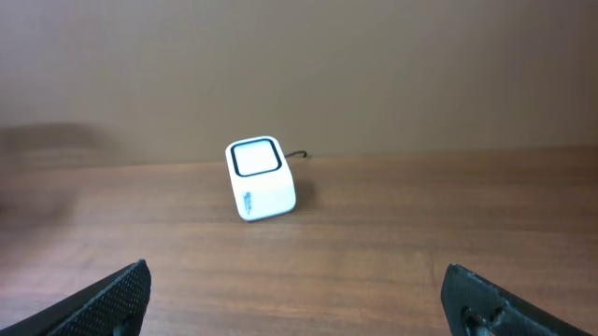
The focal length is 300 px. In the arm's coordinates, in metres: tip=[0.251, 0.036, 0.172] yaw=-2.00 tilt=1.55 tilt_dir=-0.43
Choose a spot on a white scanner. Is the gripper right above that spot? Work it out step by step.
White scanner: at (256, 161)
Where the gripper would land: below the picture
Error right in the picture: about -0.076 m
Error up in the picture: about 0.358 m
Picture right, in the arm's axes = (cos(yaw), sin(yaw)) = (cos(-2.00), sin(-2.00)) = (-0.416, -0.909)
Picture up, in the arm's axes = (-sin(yaw), cos(yaw)) = (0.909, -0.416)
Move = error right * picture right + error up * picture up = -0.076 * (-0.416, -0.909) + 0.358 * (0.909, -0.416) = (0.357, -0.080) m
New position = tip + move = (0.251, 0.036) + (0.357, -0.080) = (0.608, -0.044) m
Length of the move = sqrt(0.357^2 + (-0.080)^2) = 0.366 m
Lined up (within 0.02 m)? 0.366 >= 0.02, so no
